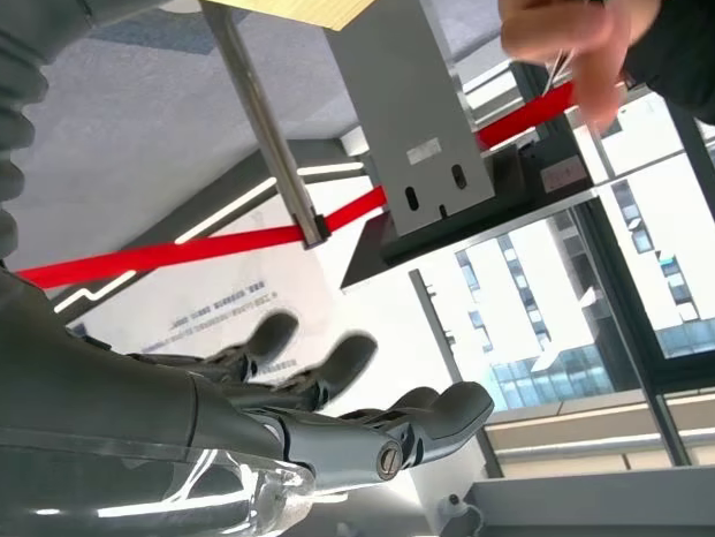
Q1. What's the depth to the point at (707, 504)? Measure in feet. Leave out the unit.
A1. 9.3

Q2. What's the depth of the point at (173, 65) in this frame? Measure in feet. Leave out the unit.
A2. 6.2

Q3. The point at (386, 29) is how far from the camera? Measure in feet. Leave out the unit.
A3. 3.3

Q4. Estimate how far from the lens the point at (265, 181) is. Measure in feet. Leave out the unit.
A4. 10.3

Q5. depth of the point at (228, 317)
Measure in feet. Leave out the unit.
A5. 11.8

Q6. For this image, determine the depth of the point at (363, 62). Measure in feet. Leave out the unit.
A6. 3.4

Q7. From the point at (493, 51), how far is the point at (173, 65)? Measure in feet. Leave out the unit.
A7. 6.2

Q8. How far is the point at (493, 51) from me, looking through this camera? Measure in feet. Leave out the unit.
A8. 9.7

